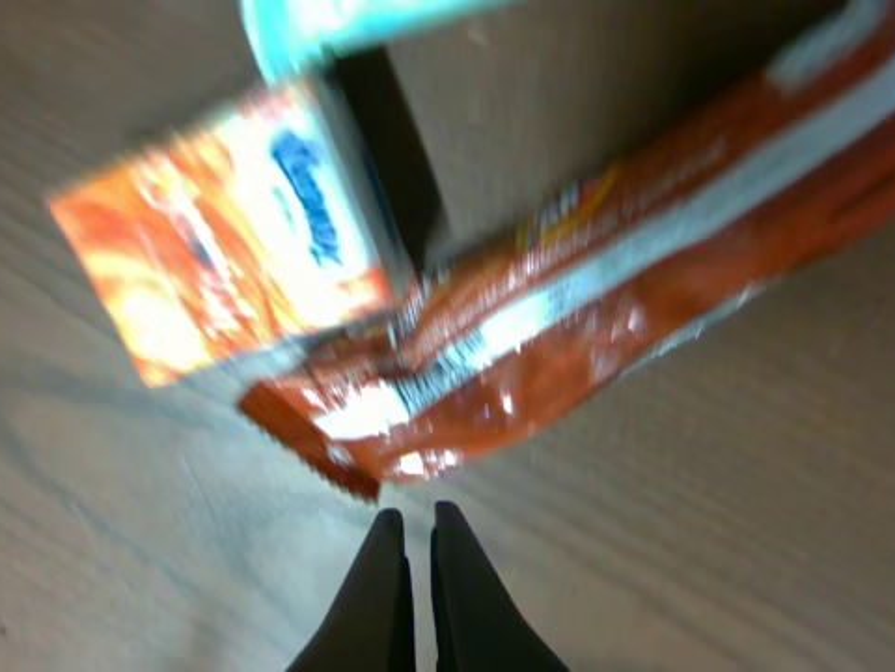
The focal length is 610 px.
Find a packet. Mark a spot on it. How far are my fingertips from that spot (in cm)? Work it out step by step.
Where the fingertips would meet: at (401, 556), depth ≈ 9.5 cm
Packet: at (787, 168), depth ≈ 13.0 cm
Forward = object depth - fingertip depth = 13.0 - 9.5 = 3.5 cm
Right of the fingertips ≈ 8.3 cm
Down from the fingertips ≈ -7.0 cm
Distance = sqrt(forward^2 + right^2 + down^2) = sqrt(3.5^2 + 8.3^2 + (-7.0)^2) = 11.4 cm
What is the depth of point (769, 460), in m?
0.162
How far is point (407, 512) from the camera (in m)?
0.188
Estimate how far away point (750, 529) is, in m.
0.170
